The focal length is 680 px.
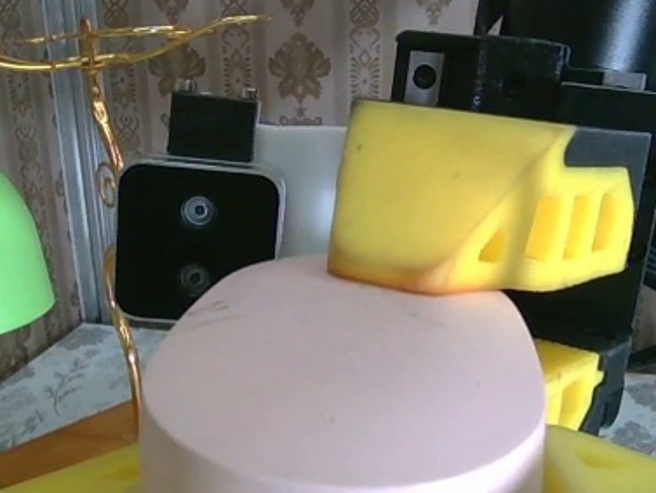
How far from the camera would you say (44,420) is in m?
0.619

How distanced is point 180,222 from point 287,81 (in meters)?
0.576

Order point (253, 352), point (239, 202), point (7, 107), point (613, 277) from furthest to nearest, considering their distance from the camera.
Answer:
point (7, 107) > point (239, 202) > point (613, 277) > point (253, 352)

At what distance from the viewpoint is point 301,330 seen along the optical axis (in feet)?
0.249

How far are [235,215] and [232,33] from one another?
1.957 ft

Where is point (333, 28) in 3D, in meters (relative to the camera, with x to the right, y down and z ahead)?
(0.006, -0.226, 0.695)

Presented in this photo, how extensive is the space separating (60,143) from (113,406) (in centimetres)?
32.9

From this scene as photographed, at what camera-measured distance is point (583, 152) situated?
0.096 m

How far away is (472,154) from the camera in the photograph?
8.9 cm

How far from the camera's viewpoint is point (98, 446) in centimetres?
55.0

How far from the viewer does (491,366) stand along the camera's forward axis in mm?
72

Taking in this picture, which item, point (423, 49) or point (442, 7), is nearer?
point (423, 49)

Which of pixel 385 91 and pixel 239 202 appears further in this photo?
pixel 385 91

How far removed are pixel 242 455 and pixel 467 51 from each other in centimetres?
11.7

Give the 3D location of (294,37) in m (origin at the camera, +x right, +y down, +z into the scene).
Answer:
(-0.035, -0.220, 0.707)

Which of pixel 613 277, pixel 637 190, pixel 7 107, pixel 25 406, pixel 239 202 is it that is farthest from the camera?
pixel 7 107

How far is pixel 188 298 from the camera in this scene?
7.06 inches

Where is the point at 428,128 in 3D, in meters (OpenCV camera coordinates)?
(0.014, -0.016, 0.093)

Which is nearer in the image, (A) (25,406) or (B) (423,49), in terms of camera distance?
(B) (423,49)

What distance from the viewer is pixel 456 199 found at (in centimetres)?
8.6

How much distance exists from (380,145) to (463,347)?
3.2cm

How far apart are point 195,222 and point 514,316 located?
0.107m

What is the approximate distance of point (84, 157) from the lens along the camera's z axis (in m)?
0.786
